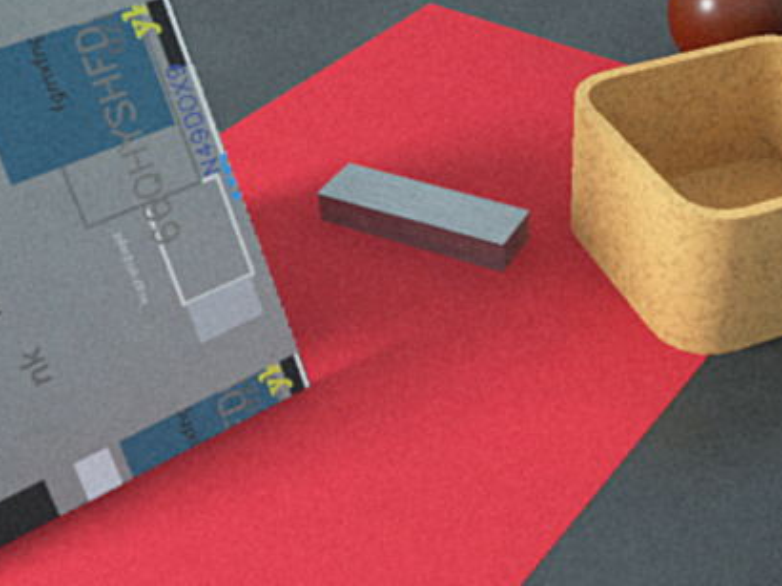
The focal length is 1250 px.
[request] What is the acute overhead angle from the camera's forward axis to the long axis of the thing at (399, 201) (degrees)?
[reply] 58 degrees
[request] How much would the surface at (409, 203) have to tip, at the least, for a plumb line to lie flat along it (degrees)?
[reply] 90 degrees
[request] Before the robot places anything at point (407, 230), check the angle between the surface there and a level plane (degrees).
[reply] 89 degrees
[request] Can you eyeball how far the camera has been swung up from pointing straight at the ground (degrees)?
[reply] 51 degrees
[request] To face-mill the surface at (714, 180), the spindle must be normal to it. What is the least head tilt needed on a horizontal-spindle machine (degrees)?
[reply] 90 degrees
